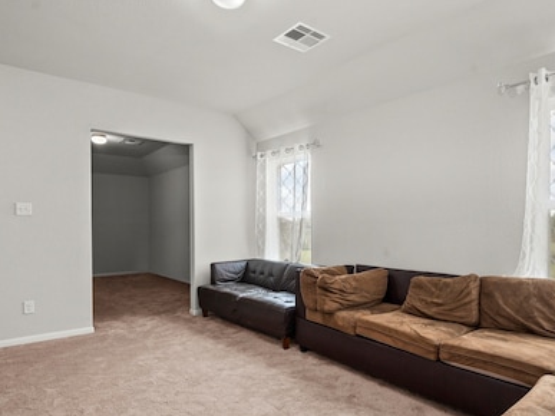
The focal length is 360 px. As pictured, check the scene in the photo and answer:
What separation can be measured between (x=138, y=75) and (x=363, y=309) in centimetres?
333

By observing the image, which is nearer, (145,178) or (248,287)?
(248,287)

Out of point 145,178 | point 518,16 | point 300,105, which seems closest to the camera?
point 518,16

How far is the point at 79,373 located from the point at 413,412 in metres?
2.57

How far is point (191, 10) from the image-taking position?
2818 mm

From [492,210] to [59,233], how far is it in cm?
427

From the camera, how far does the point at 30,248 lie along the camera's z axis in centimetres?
385

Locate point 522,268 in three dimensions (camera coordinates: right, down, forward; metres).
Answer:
(1.88, 0.47, 2.66)

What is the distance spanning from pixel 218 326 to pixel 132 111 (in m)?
2.77

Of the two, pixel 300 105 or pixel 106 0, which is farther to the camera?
pixel 300 105

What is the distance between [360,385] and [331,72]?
2965 mm

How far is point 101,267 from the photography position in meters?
8.90

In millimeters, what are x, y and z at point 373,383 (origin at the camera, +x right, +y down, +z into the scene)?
(732, 1332, 2627)

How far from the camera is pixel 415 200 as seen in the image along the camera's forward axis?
11.5 ft

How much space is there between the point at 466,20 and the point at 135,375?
3.74m

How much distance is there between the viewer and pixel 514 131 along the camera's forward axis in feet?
9.36

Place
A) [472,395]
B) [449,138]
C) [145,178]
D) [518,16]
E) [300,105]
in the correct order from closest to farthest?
[472,395] → [518,16] → [449,138] → [300,105] → [145,178]

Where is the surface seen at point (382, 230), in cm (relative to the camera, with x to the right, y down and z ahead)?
(112, 25, 379)

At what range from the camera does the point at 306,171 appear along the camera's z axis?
15.3 feet

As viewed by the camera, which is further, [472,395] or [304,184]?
[304,184]

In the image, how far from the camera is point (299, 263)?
4602mm

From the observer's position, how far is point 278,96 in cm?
458

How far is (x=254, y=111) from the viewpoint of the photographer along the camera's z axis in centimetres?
504
